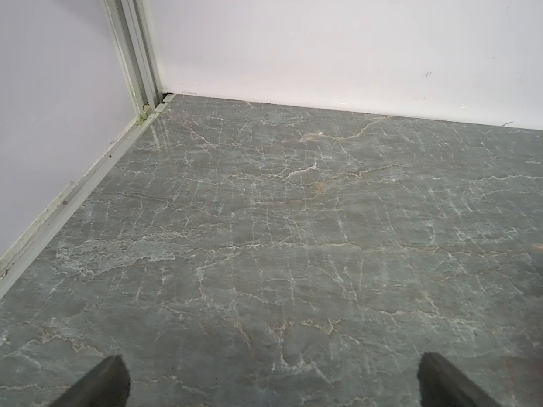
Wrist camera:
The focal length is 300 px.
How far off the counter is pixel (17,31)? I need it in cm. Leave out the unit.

11.3

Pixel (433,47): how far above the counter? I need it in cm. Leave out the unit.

7.1

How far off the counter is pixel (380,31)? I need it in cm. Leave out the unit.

8.4

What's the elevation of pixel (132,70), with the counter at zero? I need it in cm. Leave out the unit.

2.7

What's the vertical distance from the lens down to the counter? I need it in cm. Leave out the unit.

19.5

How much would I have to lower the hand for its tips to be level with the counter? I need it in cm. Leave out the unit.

9.3

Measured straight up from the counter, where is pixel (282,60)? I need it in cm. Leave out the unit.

4.4

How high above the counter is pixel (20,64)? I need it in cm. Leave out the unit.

9.0

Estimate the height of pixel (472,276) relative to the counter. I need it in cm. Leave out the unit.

0.0

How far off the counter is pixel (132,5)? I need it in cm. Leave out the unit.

10.1

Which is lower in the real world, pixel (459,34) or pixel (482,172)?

pixel (482,172)

